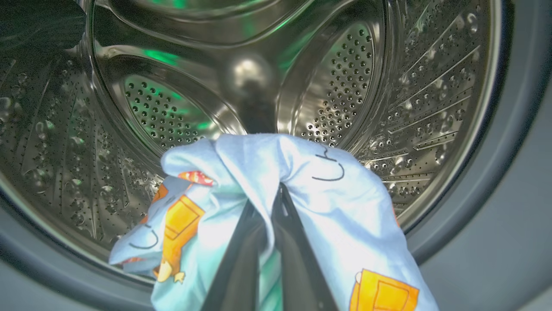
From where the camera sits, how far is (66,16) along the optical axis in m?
0.203

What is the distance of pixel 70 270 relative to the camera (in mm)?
141

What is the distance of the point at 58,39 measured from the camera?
20.7 centimetres

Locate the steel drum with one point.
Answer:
[388,86]

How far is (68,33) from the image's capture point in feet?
0.706
